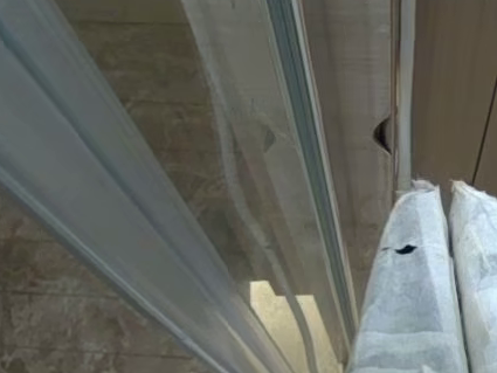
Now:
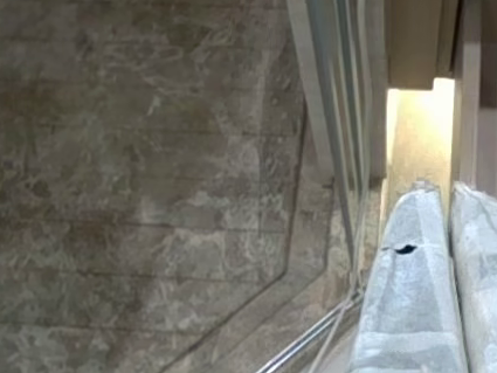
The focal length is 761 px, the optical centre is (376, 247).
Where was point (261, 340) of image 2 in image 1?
out of view
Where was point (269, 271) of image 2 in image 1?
out of view
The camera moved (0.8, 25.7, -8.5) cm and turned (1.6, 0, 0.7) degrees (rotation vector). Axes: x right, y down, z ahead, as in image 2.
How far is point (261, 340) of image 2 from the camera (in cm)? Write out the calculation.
Match in image 1: out of view, so can't triangulate
Depth by eye ≈ 94.3 cm
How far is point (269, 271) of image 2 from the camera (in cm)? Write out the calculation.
Match in image 1: out of view, so can't triangulate
Depth by eye ≈ 97.7 cm
